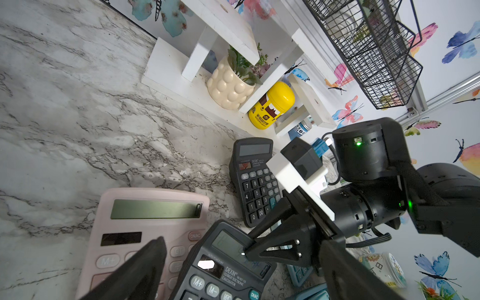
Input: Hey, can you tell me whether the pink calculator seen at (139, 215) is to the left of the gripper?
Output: Yes.
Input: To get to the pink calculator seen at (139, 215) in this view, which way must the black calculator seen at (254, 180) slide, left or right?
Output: left
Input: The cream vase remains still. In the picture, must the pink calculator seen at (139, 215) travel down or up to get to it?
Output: up
